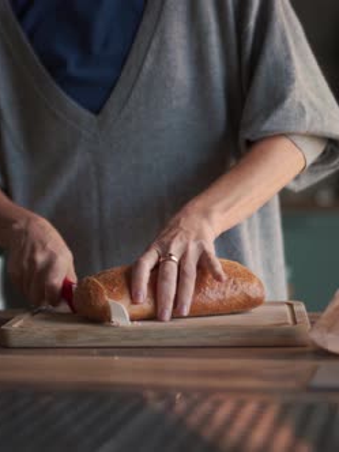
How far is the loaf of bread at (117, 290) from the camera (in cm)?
105.9
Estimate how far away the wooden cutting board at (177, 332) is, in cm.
96.8
